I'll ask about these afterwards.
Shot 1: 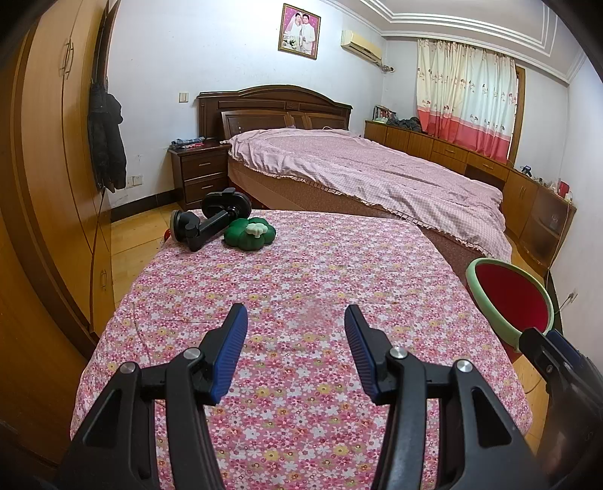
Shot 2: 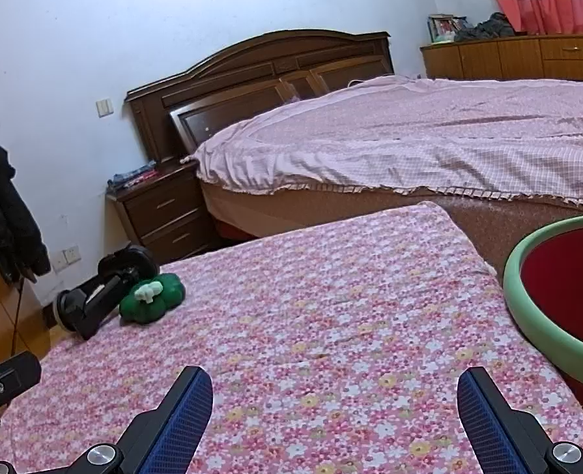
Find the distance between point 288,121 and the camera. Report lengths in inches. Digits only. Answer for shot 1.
85.6
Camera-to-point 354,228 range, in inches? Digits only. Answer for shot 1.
19.5
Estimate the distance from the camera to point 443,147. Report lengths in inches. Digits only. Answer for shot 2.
38.0
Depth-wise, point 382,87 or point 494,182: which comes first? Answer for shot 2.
point 494,182
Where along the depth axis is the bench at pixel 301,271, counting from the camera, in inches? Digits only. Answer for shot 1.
14.1
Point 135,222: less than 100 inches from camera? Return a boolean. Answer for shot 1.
True
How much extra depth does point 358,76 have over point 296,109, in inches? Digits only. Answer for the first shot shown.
14.3
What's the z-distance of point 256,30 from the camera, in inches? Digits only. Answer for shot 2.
93.8
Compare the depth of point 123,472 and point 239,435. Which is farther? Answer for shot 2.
point 239,435
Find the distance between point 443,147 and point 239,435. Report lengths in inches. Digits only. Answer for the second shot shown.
35.4
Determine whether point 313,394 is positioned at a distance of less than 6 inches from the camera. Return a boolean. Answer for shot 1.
False
